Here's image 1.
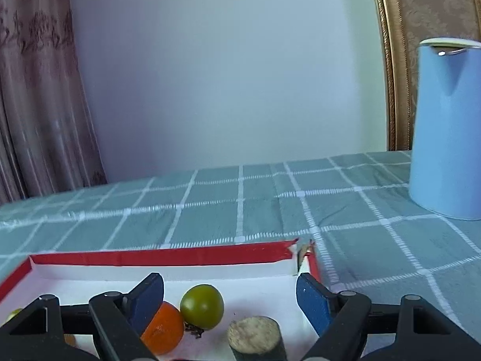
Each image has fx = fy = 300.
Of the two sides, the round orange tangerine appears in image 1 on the left.
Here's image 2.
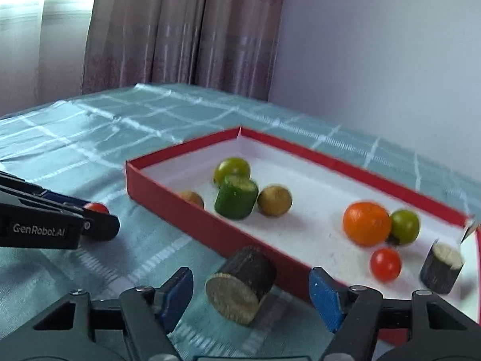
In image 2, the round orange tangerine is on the right.
